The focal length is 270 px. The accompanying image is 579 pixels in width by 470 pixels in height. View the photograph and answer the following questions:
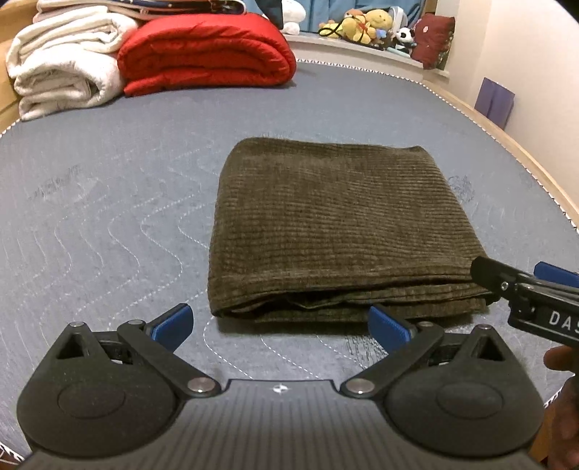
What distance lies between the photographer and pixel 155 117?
1.834 feet

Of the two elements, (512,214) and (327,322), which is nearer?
(327,322)

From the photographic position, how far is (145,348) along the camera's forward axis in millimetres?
71

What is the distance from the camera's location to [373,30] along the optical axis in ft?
3.60

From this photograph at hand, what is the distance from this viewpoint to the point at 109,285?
9.51 inches

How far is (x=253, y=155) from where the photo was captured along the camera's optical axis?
30.7 cm

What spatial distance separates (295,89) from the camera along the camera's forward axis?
75.4 cm

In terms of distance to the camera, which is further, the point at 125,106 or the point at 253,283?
the point at 125,106

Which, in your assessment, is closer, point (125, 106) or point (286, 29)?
point (125, 106)

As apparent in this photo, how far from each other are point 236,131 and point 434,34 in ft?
4.48

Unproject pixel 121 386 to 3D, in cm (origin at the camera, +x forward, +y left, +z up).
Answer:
(5.1, 4.1, -3.6)

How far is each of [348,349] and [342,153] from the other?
0.807 ft

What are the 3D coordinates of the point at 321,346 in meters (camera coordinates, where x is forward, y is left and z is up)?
(0.220, -0.033, -0.092)

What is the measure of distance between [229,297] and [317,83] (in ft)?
2.96

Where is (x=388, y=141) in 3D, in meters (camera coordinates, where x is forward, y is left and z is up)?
(0.540, -0.235, 0.224)

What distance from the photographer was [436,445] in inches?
1.37

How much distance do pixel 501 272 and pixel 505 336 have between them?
0.22 metres

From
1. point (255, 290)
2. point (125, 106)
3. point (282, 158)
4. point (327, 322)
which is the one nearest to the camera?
point (255, 290)

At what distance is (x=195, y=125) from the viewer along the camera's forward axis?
52.2cm

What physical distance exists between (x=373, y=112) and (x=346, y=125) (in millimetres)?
176

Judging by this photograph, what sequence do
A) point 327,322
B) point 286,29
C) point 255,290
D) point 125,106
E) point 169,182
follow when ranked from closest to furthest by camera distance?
1. point 255,290
2. point 327,322
3. point 169,182
4. point 125,106
5. point 286,29

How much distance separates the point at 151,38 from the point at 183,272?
74.8cm

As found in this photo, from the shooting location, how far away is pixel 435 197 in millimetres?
295
